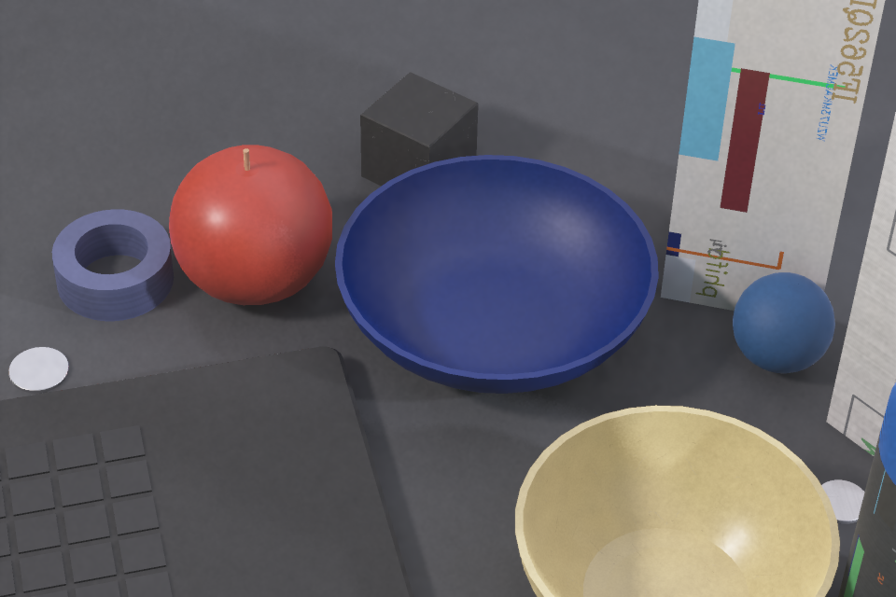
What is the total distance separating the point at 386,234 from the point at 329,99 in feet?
0.402

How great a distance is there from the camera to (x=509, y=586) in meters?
0.786

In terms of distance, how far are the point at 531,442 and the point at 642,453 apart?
0.058 metres

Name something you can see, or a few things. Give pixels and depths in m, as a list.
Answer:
- cube [415, 129]: 0.918 m

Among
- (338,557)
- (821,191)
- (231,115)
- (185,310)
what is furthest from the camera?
(231,115)

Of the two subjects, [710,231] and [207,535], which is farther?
[710,231]

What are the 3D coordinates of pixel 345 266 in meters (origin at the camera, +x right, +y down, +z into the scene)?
(-0.044, -0.014, 0.865)

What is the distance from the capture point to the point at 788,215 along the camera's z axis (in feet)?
2.783

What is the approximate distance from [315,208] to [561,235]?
11.7 centimetres

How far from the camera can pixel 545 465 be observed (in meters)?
0.772

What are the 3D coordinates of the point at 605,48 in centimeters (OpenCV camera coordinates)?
(7.9, -12.6, 102.5)

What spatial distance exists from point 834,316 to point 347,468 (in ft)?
0.766

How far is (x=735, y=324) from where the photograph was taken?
0.856 meters

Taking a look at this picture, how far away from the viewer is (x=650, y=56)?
102.1cm

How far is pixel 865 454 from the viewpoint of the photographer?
837mm

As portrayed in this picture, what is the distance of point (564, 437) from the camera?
2.555ft

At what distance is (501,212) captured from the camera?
91.5cm

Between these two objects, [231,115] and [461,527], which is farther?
[231,115]
